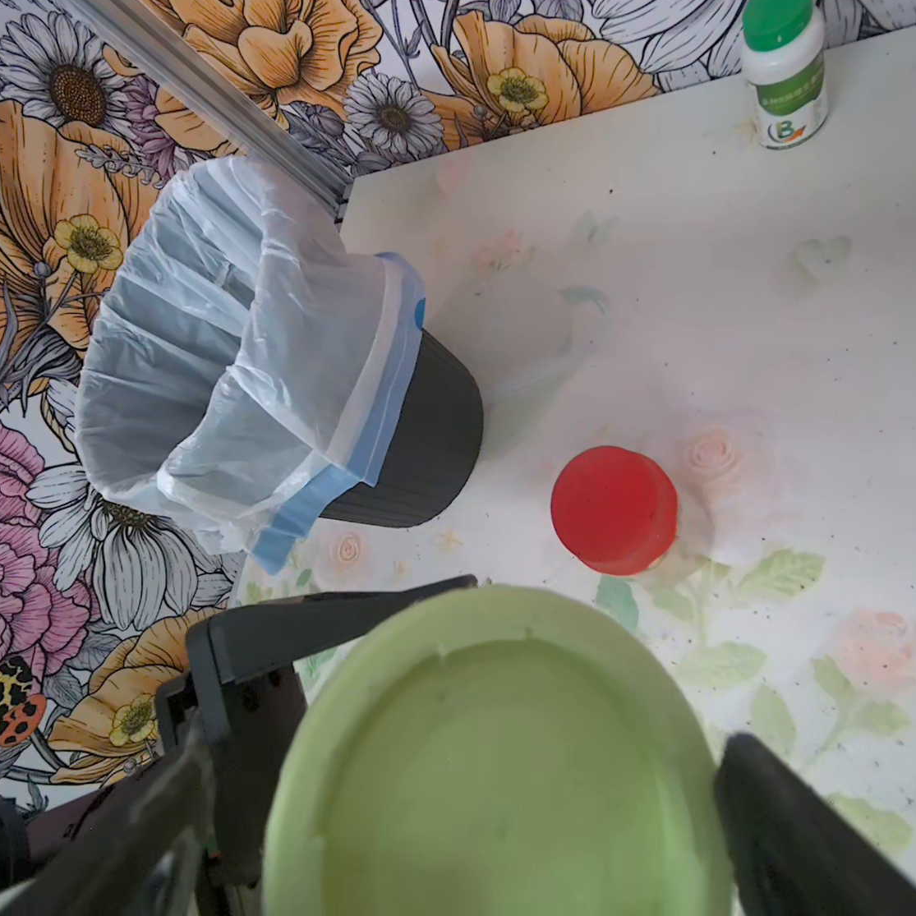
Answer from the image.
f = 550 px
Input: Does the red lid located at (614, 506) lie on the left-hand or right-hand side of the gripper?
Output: right
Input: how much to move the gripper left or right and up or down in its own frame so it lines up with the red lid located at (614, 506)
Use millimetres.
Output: right 85mm; down 84mm
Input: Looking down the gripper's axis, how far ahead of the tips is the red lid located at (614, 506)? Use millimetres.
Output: about 208mm
